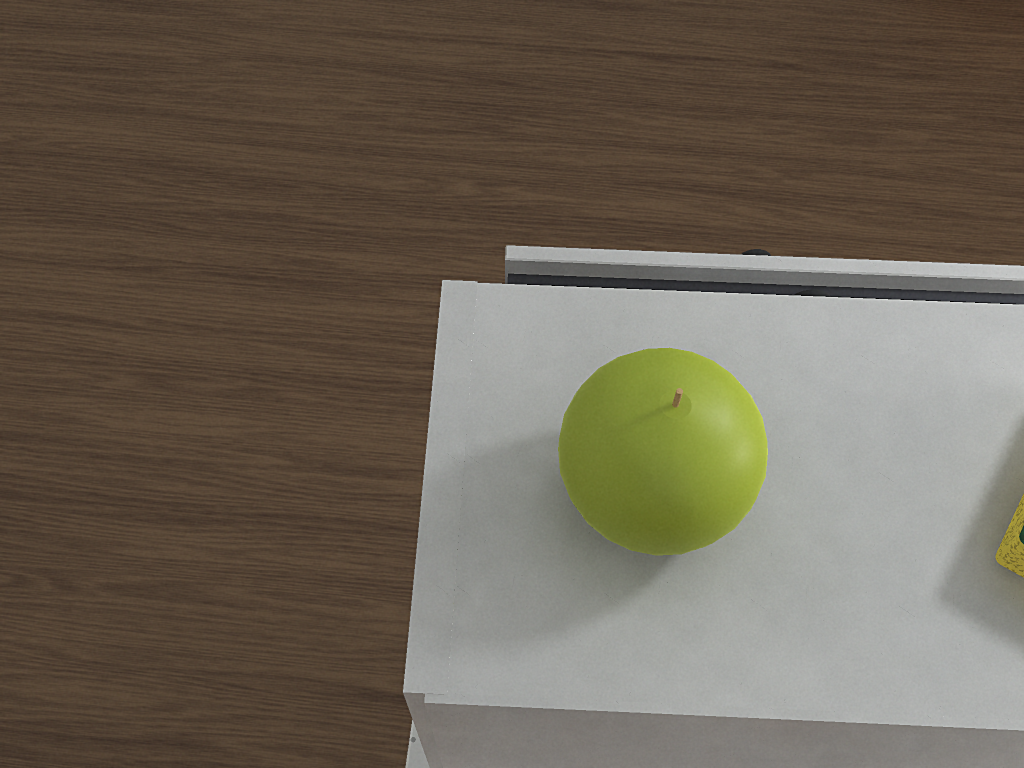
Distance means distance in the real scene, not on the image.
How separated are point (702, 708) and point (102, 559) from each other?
5.233 ft

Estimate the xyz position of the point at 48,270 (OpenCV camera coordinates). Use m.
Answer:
(-0.949, -0.232, 2.082)

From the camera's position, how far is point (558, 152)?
2255 mm

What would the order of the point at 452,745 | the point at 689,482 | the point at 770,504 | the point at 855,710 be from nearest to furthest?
the point at 689,482
the point at 855,710
the point at 770,504
the point at 452,745

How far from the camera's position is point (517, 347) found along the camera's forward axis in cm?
48.0

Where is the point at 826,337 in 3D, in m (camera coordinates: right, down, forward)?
(0.150, -0.022, 0.484)

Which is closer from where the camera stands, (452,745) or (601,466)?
(601,466)

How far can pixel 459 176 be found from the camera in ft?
7.275

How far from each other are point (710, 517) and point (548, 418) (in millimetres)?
106

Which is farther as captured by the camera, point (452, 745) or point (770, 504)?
point (452, 745)

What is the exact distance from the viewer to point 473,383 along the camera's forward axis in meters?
0.470

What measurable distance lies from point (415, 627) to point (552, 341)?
15.0cm

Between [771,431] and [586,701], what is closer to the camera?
[586,701]

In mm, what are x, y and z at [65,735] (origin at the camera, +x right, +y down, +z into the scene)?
(-713, 562, 1624)

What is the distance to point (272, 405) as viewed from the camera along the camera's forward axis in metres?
1.929

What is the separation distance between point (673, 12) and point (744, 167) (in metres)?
0.512

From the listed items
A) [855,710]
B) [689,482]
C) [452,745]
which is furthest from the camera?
[452,745]

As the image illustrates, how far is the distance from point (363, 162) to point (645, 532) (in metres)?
1.967

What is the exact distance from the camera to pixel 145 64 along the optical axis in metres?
2.382

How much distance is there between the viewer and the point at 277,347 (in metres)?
1.994

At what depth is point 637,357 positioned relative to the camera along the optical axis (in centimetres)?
39.8

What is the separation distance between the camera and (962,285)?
66.4cm

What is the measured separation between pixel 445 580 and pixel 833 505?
171mm
